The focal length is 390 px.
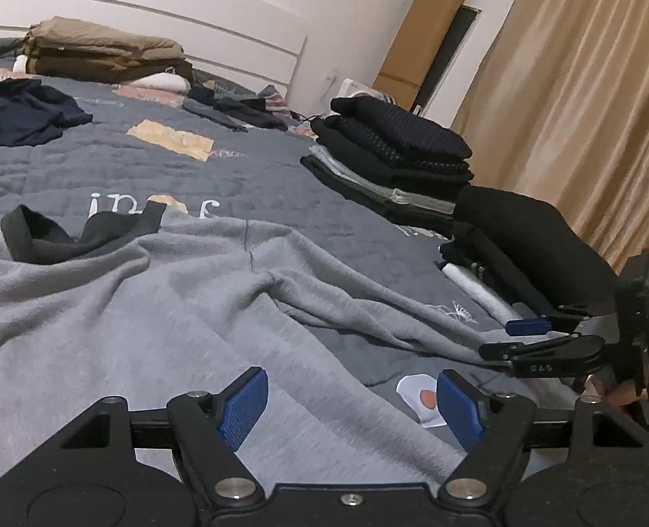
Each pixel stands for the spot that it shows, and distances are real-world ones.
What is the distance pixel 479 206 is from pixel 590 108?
113.4 cm

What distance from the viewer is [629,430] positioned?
0.064 m

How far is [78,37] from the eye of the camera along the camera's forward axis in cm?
96.2

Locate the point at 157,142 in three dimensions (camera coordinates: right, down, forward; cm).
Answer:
(-35.2, -25.4, 74.8)

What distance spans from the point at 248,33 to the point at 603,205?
1700 millimetres

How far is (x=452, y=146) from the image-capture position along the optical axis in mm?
822

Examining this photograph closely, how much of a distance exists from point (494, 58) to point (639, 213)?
1.030m

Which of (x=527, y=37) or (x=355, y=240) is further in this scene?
(x=527, y=37)

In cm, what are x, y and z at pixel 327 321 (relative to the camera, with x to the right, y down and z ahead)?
(0.3, 5.8, 39.2)

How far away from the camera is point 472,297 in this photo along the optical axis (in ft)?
2.025

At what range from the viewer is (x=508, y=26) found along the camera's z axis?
1.539 m

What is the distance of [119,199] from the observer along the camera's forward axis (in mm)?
451

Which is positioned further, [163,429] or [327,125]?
[327,125]

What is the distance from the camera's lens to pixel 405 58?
1.937m

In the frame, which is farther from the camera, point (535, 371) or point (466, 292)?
point (466, 292)

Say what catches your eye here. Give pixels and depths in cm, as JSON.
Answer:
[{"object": "grey sweatshirt", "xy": [105, 312], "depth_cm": 27.5}, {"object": "dark collar", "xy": [80, 244], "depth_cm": 30.1}, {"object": "curtain", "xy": [631, 117], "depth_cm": 109.0}, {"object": "grey quilted bed", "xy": [131, 159], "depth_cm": 59.1}, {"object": "thick black folded garment", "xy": [526, 244], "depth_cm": 56.3}]

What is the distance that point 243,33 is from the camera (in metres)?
1.586

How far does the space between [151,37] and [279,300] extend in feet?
4.463
